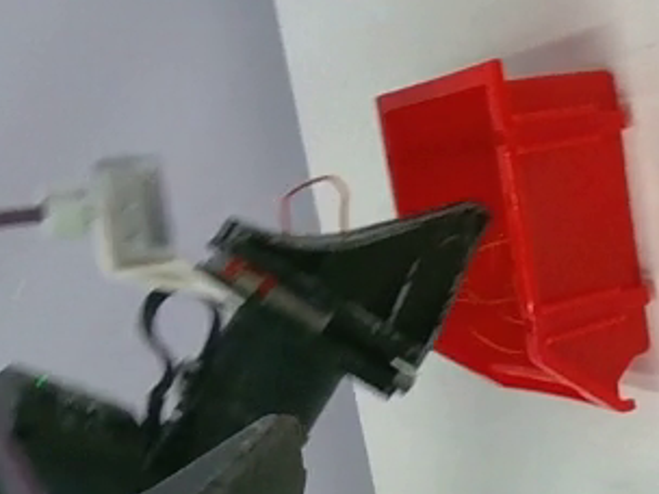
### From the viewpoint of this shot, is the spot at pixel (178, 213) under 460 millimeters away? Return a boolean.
False

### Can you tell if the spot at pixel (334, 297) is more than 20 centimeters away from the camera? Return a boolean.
True

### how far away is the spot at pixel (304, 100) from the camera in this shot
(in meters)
Depth: 0.81 meters.

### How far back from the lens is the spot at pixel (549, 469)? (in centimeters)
Somewhere near 57 centimeters.

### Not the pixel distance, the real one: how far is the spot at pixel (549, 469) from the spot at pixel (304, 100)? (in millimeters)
roughly 386 millimeters

